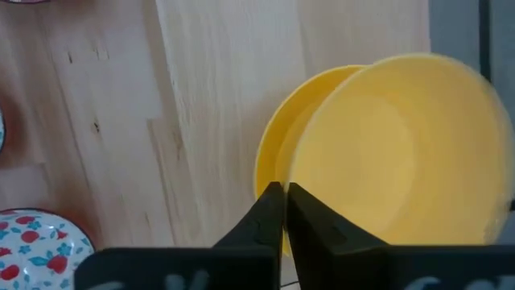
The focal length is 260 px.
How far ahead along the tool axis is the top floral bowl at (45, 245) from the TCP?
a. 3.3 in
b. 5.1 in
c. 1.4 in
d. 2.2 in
b
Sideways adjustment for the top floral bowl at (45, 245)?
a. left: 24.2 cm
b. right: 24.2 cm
a
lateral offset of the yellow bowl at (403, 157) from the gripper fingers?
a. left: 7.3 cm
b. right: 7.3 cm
b
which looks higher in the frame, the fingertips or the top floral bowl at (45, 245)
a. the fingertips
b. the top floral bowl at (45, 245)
a
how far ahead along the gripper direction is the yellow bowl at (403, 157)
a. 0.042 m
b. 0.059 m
a
